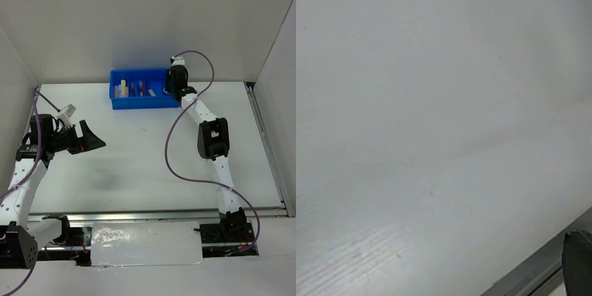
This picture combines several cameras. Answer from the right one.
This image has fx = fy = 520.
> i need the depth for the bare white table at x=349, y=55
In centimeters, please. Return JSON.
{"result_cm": 37.5}
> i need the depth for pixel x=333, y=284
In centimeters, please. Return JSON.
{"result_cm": 35.9}
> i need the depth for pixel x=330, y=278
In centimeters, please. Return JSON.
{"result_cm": 35.8}
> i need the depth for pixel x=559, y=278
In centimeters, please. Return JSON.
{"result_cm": 54.0}
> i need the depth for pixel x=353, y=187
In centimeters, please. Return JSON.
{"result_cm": 37.3}
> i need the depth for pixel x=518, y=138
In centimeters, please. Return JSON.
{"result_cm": 50.1}
